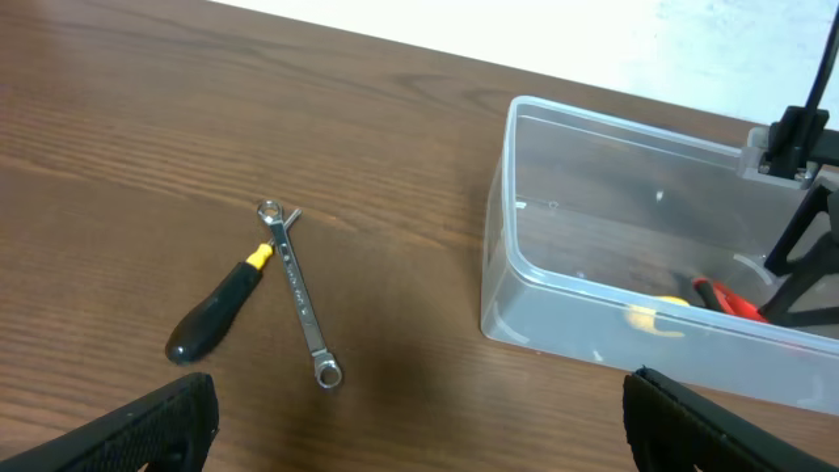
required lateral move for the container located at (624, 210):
right
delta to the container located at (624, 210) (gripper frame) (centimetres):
19.4 right / 8.5 down / 30.9 forward
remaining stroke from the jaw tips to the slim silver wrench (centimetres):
25.9
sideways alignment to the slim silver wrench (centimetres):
12.9 left
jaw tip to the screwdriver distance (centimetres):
22.1
